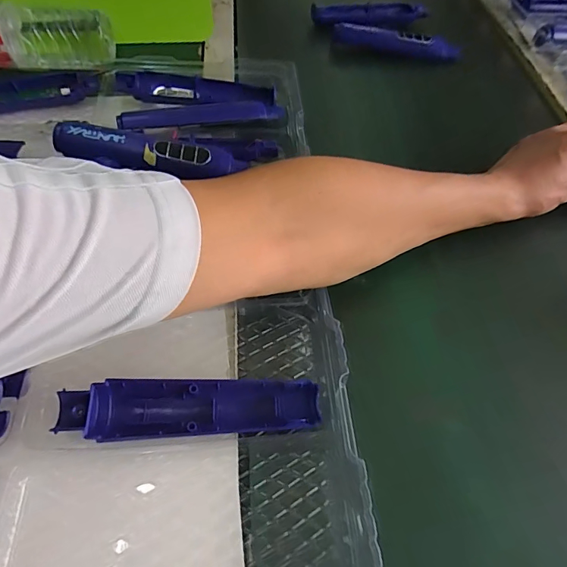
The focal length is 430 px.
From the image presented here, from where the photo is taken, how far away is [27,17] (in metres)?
0.502

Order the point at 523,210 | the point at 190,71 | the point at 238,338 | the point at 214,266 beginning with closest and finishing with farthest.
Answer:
the point at 214,266 < the point at 238,338 < the point at 523,210 < the point at 190,71

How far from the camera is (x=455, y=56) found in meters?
0.596

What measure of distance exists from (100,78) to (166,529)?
1.474ft

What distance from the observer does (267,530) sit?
0.853 feet

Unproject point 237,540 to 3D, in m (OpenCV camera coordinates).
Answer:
(-0.027, 0.154, 0.257)

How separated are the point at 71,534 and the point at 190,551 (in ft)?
0.232

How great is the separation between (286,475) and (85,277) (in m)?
0.178

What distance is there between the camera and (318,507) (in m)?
0.271

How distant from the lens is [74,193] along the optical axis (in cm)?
19.6

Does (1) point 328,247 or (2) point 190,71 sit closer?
(1) point 328,247

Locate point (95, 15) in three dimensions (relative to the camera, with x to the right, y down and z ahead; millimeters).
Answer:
(-223, -317, 507)

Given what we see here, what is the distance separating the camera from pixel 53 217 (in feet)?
0.610

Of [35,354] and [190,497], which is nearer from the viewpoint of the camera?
[35,354]

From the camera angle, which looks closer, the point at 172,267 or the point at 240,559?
the point at 172,267

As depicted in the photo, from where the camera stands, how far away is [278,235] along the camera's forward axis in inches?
10.47

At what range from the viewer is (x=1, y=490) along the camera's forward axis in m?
0.260

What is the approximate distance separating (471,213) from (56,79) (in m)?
0.454

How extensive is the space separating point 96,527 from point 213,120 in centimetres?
37.2

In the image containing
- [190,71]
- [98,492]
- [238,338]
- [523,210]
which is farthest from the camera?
[190,71]

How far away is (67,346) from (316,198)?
167mm

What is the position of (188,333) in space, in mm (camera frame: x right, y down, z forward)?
(-85, 45, 383)

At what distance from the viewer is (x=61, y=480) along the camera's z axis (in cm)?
26.6
